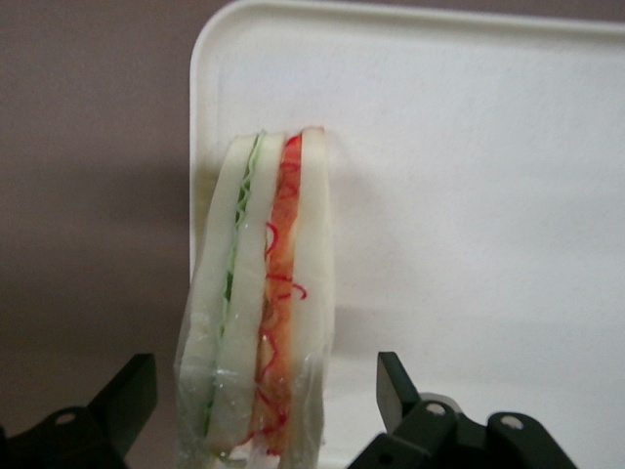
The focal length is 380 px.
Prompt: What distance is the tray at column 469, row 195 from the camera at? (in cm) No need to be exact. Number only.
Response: 20

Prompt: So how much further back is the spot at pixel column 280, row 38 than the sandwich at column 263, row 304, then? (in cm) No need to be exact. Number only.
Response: 5

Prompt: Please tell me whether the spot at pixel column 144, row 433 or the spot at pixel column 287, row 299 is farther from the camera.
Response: spot at pixel column 144, row 433

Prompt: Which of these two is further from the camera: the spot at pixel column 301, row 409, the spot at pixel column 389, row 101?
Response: spot at pixel column 389, row 101

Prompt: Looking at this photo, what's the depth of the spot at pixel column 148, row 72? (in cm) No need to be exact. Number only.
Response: 19

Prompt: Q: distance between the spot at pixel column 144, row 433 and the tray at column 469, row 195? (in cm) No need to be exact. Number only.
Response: 25

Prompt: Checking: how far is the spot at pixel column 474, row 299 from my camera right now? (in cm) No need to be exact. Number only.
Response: 21

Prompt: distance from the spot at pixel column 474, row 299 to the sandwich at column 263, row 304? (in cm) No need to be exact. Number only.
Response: 13

